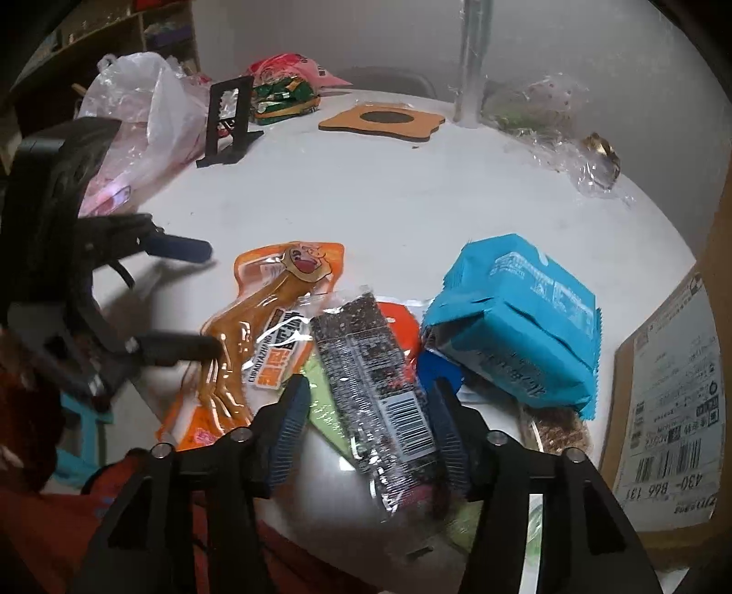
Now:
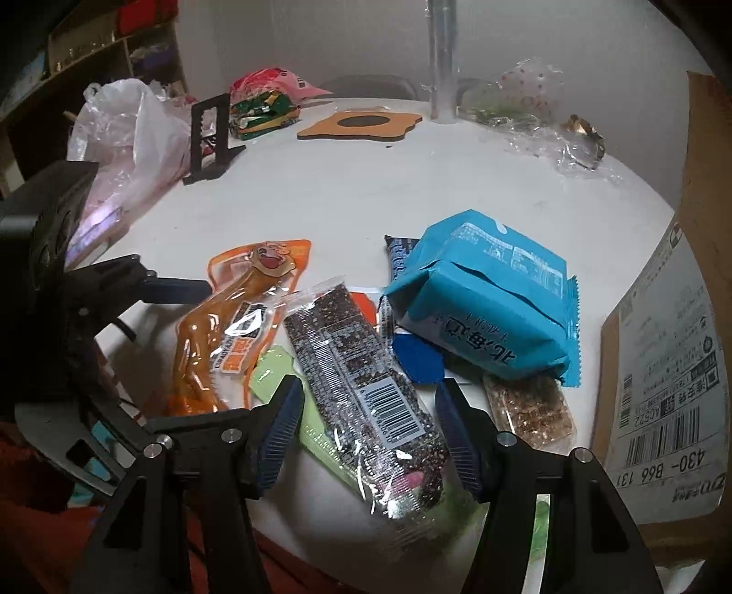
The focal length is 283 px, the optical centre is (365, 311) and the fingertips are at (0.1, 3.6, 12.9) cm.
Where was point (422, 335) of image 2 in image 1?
[460, 361]
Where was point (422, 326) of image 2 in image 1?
[463, 355]
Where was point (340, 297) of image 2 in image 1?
[368, 305]
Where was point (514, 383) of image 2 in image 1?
[541, 412]
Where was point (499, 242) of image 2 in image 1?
[542, 276]
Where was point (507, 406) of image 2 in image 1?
[538, 432]
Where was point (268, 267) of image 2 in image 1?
[303, 271]
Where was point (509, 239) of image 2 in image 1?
[550, 272]
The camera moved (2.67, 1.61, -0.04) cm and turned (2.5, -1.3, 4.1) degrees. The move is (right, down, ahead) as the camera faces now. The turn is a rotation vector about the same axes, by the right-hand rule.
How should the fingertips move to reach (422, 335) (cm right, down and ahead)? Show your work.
Match in image 1: (460, 361)
Lens distortion: too large to triangulate
Depth ≈ 12.7 cm
Right of the camera = (x − centre x) × depth / focal length = (422 − 365) × 12.7 / 283 = 2.6 cm
Down from the camera = (y − centre y) × depth / focal length = (335 − 311) × 12.7 / 283 = 1.1 cm
From the fingertips = (right, down, depth) − fingertips = (2.6, 1.1, 12.7) − (0.1, 3.6, 12.9) = (2.5, -2.5, -0.2) cm
Between the fingers? no
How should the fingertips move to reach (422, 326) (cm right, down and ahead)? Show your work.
Match in image 1: (463, 355)
Lens distortion: too large to triangulate
Depth ≈ 12.3 cm
Right of the camera = (x − centre x) × depth / focal length = (422 − 365) × 12.3 / 283 = 2.5 cm
Down from the camera = (y − centre y) × depth / focal length = (326 − 311) × 12.3 / 283 = 0.7 cm
From the fingertips = (right, down, depth) − fingertips = (2.5, 0.7, 12.3) − (0.1, 3.6, 12.9) = (2.4, -2.9, -0.6) cm
Between the fingers? no
